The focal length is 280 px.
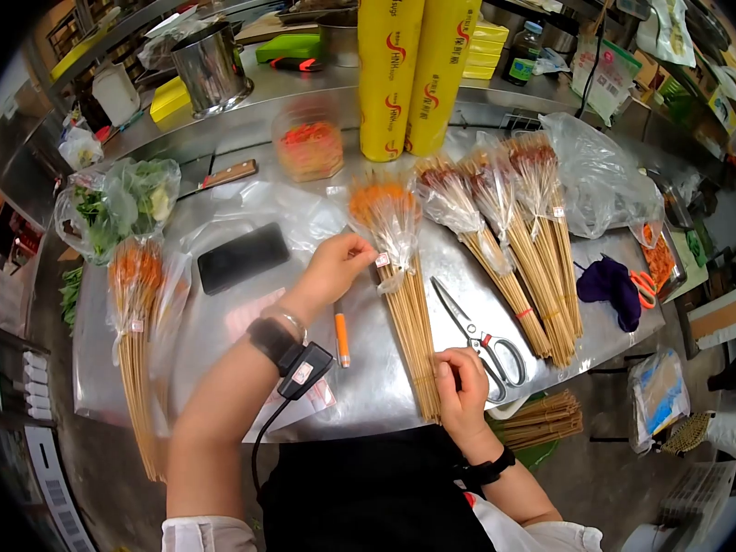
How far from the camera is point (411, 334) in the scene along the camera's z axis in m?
0.38

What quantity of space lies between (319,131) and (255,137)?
17.6 cm

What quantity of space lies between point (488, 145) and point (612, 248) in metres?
0.41

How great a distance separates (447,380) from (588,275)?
0.38m

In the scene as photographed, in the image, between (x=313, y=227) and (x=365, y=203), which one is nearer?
(x=365, y=203)

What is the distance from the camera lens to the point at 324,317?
0.42 metres

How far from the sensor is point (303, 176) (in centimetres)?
48.8

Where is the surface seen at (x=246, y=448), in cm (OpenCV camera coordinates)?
(-20.2, 27.9, 36.5)

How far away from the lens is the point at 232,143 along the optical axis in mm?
550

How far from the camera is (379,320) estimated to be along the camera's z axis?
0.42 m

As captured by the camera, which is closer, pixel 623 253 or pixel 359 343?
pixel 359 343

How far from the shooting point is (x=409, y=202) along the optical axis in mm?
434

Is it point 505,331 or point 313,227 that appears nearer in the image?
point 505,331

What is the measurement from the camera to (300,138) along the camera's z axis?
1.594 feet

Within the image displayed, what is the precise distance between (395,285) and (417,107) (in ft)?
1.03

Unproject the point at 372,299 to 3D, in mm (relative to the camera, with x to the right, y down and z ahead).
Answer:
(7, 36, 435)

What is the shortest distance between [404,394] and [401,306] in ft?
0.42

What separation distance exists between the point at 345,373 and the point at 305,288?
15.4 cm

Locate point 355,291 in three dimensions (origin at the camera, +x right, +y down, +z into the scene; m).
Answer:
(-0.020, 0.025, 0.442)

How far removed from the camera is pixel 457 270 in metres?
0.45

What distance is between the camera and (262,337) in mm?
275
